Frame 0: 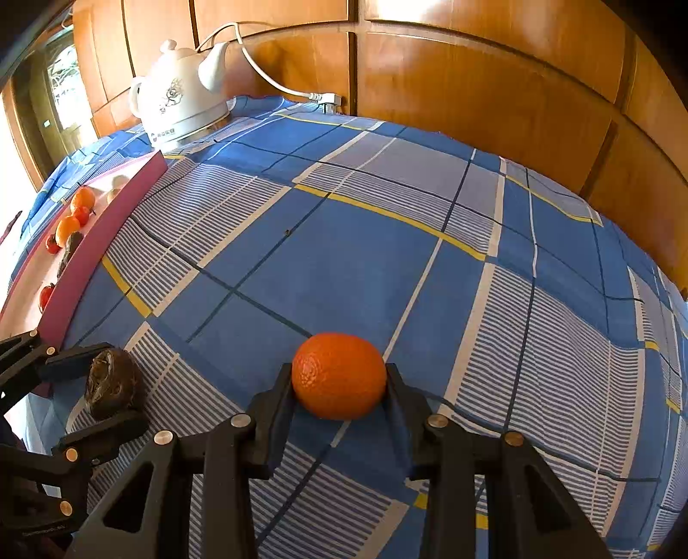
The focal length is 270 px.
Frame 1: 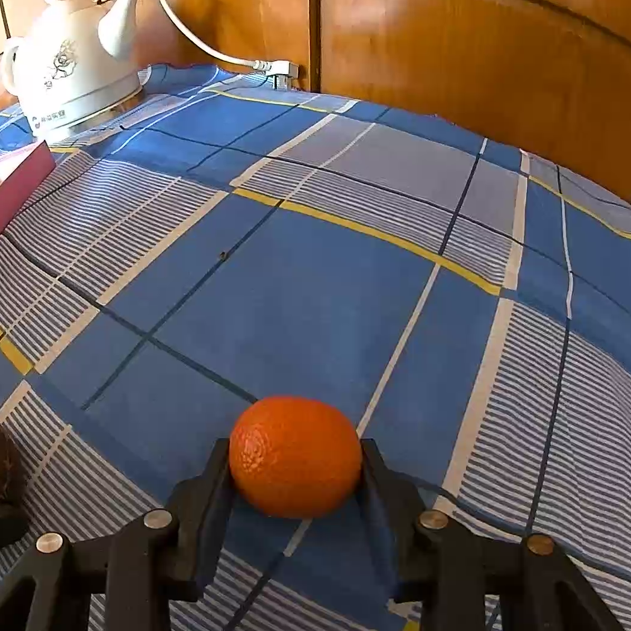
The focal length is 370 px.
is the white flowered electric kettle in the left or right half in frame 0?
left
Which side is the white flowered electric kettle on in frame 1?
left
